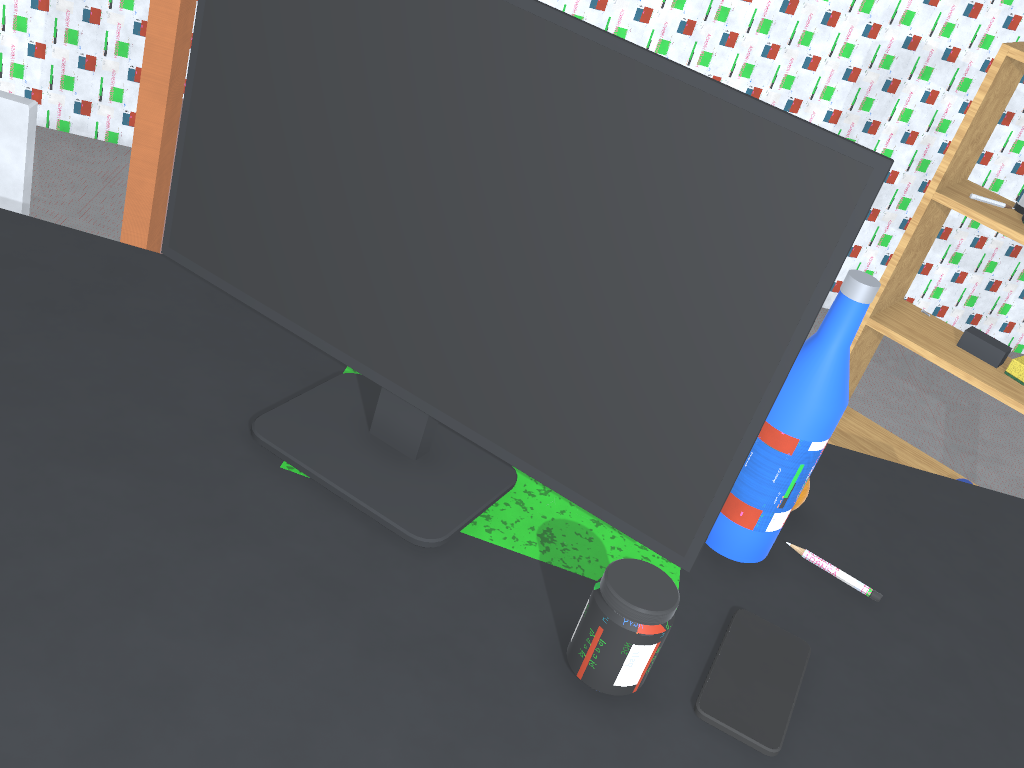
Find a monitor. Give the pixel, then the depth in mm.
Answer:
(508, 253), 932 mm

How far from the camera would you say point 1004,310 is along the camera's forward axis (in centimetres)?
436.4

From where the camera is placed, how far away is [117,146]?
367.9cm

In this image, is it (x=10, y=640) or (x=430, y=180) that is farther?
(x=430, y=180)

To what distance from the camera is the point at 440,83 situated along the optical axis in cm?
91.1

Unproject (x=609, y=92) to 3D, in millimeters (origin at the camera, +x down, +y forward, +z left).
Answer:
(-217, 842, -72)

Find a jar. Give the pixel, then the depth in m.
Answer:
(623,626), 0.861 m

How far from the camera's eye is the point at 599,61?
838mm

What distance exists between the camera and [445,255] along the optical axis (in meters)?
0.964

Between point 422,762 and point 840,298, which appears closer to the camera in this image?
point 422,762

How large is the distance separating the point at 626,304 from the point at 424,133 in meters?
0.221

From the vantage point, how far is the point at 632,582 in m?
0.878

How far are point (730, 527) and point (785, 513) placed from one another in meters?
0.054

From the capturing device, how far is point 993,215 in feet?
7.772

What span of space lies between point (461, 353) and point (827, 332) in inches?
12.78

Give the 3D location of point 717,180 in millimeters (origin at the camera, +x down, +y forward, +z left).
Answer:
(-148, 823, -149)

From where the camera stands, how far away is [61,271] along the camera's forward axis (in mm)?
1188

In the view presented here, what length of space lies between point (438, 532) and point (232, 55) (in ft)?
1.512

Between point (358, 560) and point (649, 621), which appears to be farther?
point (358, 560)
